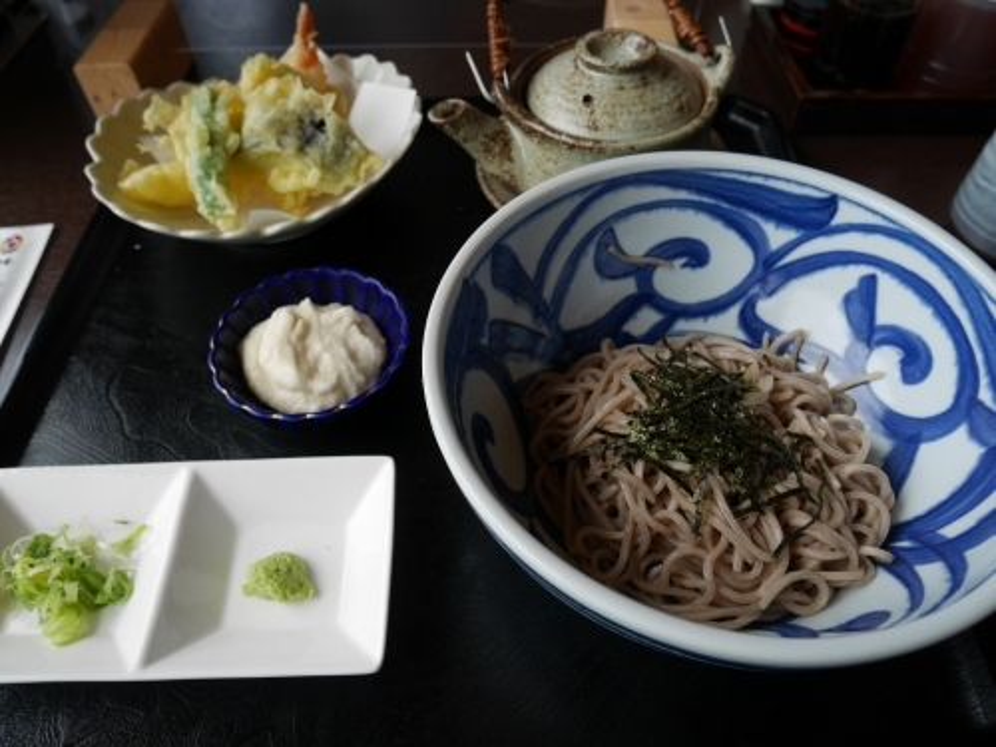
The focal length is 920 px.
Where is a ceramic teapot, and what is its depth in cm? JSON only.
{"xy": [588, 108], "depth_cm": 41.4}
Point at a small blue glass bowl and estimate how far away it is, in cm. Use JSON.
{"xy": [291, 295], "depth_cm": 45.0}
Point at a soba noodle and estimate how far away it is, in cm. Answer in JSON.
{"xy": [712, 528], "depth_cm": 34.5}
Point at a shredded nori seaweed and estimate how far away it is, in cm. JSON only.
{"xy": [712, 437], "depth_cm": 34.8}
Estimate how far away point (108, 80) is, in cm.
54.7
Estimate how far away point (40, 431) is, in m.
0.412
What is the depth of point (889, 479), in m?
0.364
